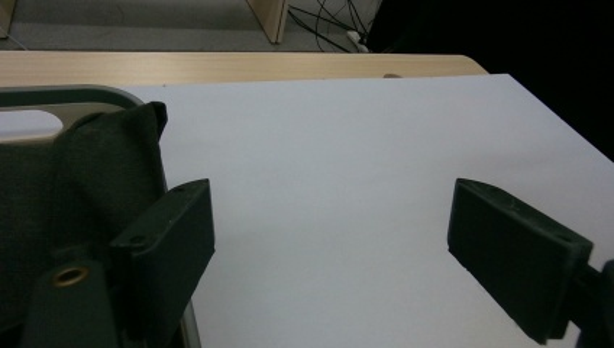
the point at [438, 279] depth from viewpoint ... 10.9 inches
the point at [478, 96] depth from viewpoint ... 20.5 inches
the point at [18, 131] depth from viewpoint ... 10.5 inches
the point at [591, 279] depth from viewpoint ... 2.5 inches
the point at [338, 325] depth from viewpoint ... 9.1 inches
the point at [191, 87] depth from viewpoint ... 14.1 inches
